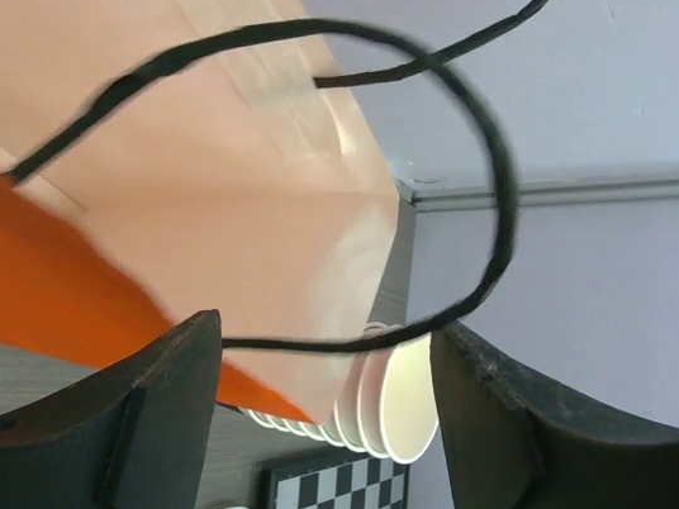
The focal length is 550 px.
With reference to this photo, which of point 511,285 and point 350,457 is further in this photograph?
point 511,285

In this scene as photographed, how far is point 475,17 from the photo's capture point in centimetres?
44.9

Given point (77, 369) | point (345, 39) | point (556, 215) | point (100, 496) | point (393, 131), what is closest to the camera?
point (100, 496)

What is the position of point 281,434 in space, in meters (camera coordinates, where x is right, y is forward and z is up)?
(-0.063, 0.590, -0.196)

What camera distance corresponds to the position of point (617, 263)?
0.73 metres

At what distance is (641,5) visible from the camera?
0.41 metres

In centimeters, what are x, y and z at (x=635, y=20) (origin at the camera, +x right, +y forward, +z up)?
(23.1, 43.0, 18.3)

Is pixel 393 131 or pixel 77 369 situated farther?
pixel 393 131

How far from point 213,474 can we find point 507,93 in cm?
47.0

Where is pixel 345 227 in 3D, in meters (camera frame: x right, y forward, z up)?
(0.002, 0.244, 0.012)

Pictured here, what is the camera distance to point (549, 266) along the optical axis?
2.548 feet

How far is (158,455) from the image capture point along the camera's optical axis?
95 millimetres

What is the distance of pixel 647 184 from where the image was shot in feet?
2.35

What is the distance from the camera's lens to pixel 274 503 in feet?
1.80

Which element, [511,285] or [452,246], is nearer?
[511,285]

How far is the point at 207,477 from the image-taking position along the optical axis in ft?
1.64

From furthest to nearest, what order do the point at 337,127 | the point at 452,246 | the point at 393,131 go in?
the point at 452,246 → the point at 393,131 → the point at 337,127

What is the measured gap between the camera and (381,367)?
13.14 inches

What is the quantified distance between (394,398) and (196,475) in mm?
227

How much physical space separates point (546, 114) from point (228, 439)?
468 mm

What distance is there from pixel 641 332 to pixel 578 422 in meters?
0.71

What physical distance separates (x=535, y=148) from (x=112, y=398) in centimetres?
66.4

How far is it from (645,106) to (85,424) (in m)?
0.61
